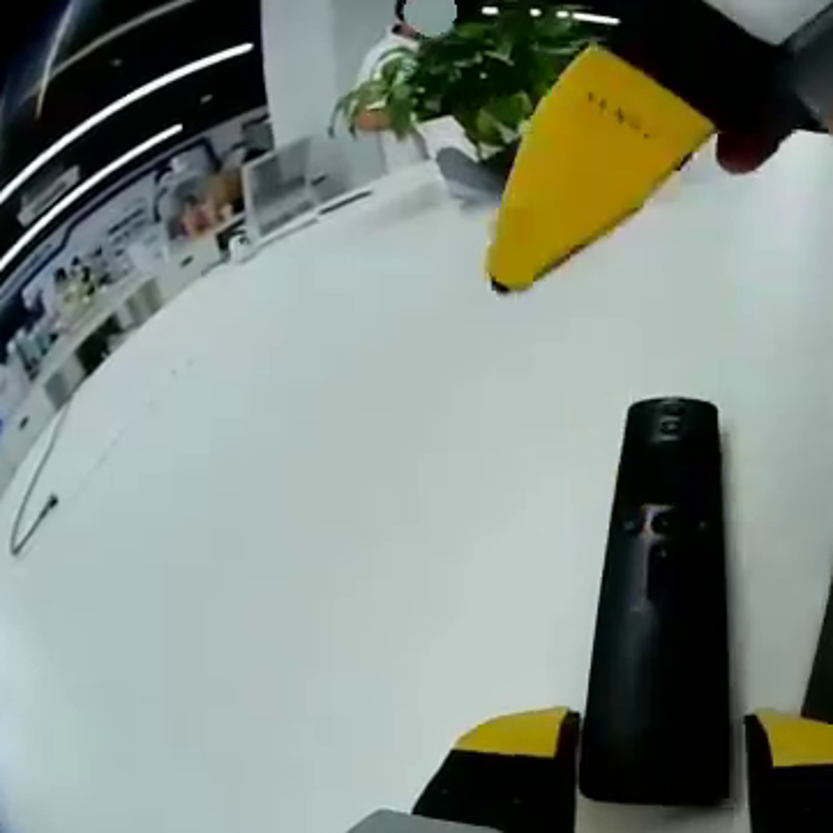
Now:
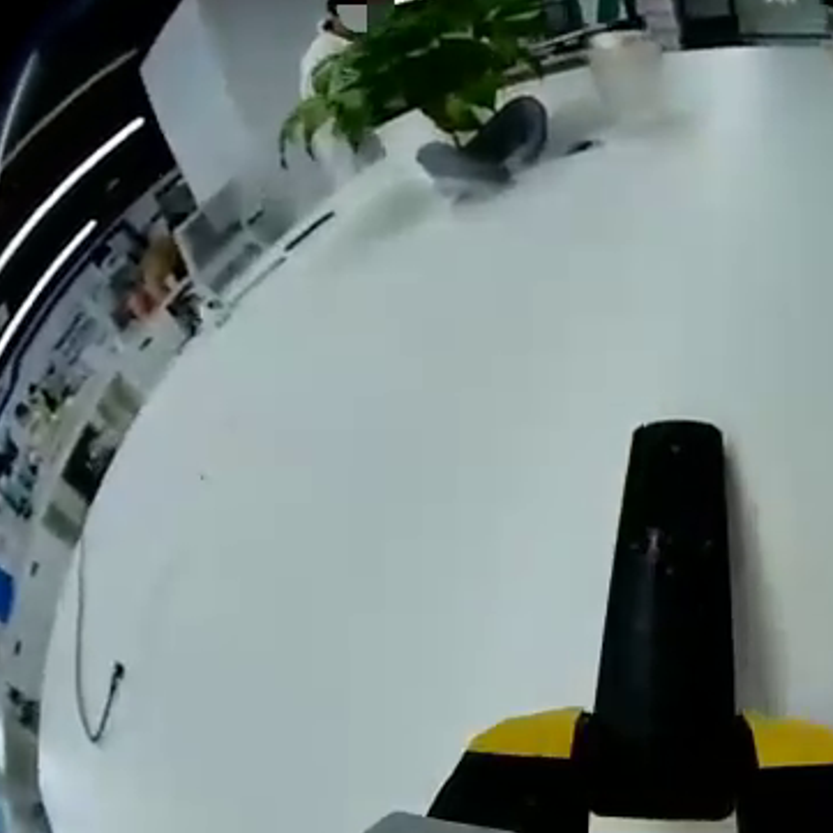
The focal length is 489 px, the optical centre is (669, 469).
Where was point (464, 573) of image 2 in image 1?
[293, 468]
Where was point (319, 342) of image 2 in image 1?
[303, 291]
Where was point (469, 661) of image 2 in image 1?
[262, 528]
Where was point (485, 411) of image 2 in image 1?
[372, 361]
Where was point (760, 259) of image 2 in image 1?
[653, 285]
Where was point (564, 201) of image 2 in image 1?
hidden
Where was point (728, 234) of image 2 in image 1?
[641, 263]
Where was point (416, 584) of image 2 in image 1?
[262, 469]
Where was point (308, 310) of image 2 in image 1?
[310, 265]
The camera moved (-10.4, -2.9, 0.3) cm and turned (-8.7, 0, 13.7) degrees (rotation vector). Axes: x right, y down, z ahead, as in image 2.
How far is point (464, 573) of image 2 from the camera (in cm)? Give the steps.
Match in image 1: (293, 468)
Lens distortion: too large to triangulate
Depth ≈ 19.5 cm
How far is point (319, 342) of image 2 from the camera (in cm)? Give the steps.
Match in image 1: (303, 291)
Lens distortion: too large to triangulate
Depth ≈ 34.9 cm
